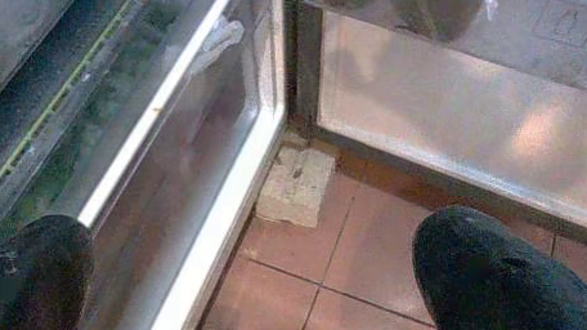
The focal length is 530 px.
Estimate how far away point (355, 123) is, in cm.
69.5
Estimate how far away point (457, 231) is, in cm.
9.0
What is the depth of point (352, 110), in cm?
67.8
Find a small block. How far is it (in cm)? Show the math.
Location: (295, 186)
Edges: (284, 221), (306, 148)
Apparent size = sqrt((306 - 284)^2 + (221 - 148)^2) = 76 px
Physical size: about 11.1 cm
Distance from the camera = focal length * physical size / apparent size = 530 * 11.1 / 76 = 77.4 cm
